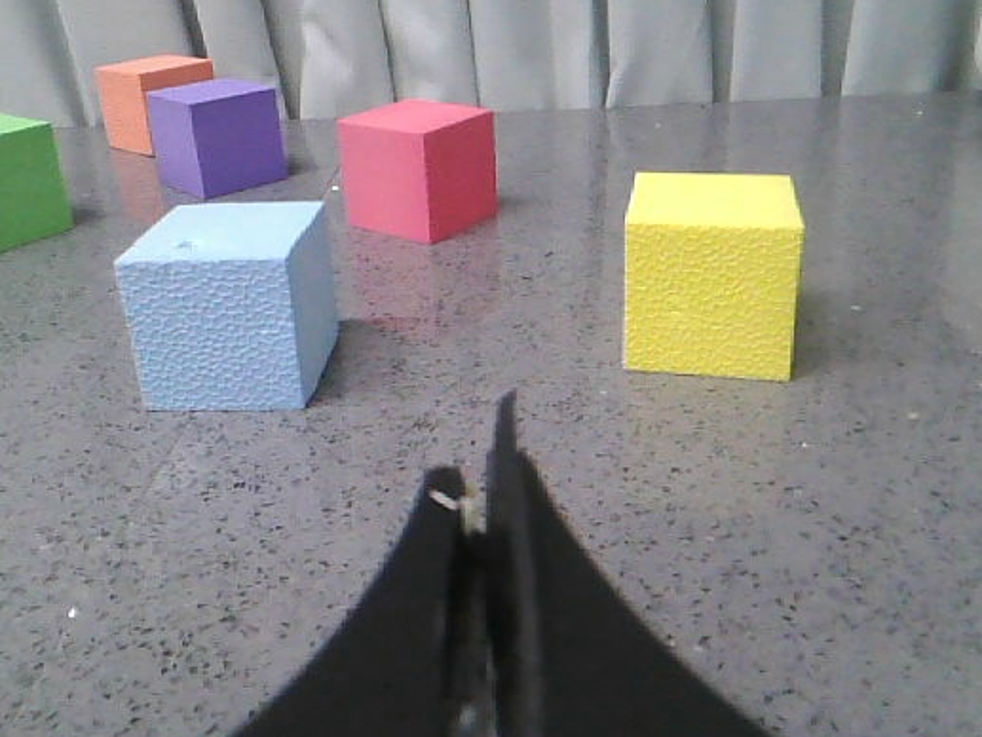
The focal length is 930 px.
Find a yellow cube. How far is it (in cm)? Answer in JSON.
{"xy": [711, 276], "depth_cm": 33.0}
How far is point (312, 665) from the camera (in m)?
0.073
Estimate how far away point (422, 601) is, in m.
0.082
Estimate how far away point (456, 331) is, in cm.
39.2
